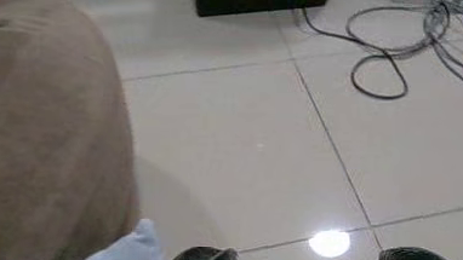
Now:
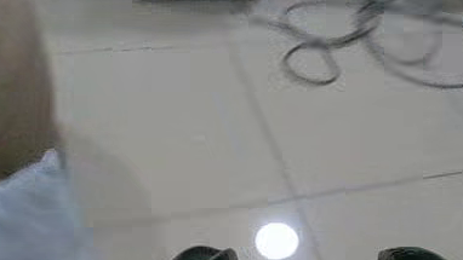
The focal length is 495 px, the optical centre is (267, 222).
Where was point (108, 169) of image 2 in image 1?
[181, 201]
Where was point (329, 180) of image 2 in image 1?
[405, 206]
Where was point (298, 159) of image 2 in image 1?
[372, 183]
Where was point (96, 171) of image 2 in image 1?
[169, 203]
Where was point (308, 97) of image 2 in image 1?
[378, 114]
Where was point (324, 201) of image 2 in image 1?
[401, 229]
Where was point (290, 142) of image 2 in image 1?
[362, 164]
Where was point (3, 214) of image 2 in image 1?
out of view
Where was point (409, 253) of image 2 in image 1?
on the gripper
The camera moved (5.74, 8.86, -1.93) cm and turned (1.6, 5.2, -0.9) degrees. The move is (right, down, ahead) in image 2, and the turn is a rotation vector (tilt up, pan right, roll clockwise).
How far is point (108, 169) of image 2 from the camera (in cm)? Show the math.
In image 1: (181, 201)
Lens distortion: small
Corrected for the turn = (181, 201) rotated by (-1.6, -5.2, 0.9) degrees = (134, 213)
Disparity in y = 213 - 169 = 44 px
Pixels from centre = 213 - 222 = -9 px
Depth = (focal length * move down - pixels from centre * move ahead) / disparity = (495 * 8.86 - (-9) * (-1.93)) / 44 = (4385.7 - 17.37) / 44 = 4368.33 / 44 = 99.3 cm
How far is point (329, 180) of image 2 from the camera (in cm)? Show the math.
In image 1: (405, 206)
Lens distortion: small
Corrected for the turn = (405, 206) rotated by (-1.6, -5.2, 0.9) degrees = (358, 222)
Disparity in y = 222 - 180 = 42 px
Pixels from centre = 222 - 222 = 0 px
Depth = (focal length * move down - pixels from centre * move ahead) / disparity = (495 * 8.86 - 0 * (-1.93)) / 42 = (4385.7 - 0) / 42 = 4385.7 / 42 = 104.4 cm
